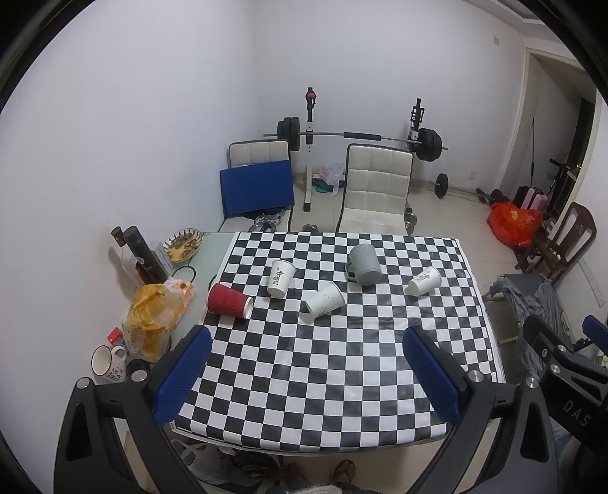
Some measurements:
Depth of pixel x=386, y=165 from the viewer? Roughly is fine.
127 centimeters.

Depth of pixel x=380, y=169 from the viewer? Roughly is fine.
129 centimeters.

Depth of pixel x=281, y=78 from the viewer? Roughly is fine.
171 centimeters.

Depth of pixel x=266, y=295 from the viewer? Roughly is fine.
70 centimeters.

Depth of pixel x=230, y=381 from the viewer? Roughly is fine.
51 centimeters.

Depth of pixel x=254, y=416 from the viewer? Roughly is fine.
45 centimeters.

